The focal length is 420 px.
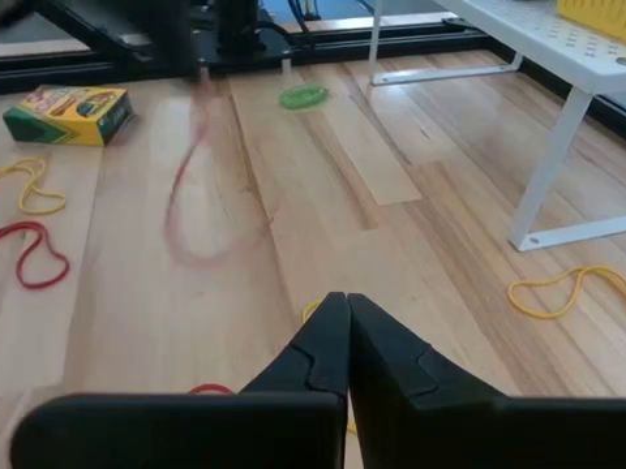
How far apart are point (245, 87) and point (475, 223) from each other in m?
0.328

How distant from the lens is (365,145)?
0.424m

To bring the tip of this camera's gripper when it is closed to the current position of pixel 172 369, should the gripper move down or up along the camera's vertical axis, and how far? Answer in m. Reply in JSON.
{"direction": "down", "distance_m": 0.059}

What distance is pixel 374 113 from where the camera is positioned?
0.473 meters

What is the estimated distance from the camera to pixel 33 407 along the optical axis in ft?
0.739

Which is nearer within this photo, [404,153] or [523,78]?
[404,153]

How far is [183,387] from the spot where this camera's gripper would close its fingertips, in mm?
165

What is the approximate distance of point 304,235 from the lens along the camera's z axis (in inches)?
12.91

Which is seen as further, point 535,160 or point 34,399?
point 535,160

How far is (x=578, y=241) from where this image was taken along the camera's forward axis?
325mm

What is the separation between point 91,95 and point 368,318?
456mm

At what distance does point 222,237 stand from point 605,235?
30.1 centimetres

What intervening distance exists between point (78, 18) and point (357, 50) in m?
0.347

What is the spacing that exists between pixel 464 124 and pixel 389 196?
164 mm

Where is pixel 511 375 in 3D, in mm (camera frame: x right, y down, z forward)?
(115, 82, 242)

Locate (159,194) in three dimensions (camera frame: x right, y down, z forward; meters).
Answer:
(-0.132, -0.034, 0.363)

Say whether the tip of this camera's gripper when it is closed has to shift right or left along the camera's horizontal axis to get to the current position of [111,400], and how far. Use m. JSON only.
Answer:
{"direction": "left", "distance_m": 0.027}

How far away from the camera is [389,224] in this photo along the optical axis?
33.8 cm

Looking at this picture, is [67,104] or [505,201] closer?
[505,201]

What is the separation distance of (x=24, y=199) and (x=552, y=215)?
44.4 cm

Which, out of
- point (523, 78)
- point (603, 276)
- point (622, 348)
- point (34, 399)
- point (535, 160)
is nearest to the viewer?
point (34, 399)

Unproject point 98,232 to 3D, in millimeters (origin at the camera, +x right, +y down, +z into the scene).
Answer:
(-167, -2, 326)

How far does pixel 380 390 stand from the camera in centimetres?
6.9

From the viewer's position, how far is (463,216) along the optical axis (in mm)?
346

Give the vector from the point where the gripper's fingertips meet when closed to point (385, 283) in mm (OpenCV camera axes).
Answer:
(40, 15, 183)

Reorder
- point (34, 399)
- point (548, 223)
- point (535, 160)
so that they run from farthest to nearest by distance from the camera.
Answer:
point (535, 160) > point (548, 223) > point (34, 399)

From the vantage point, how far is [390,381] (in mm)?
63
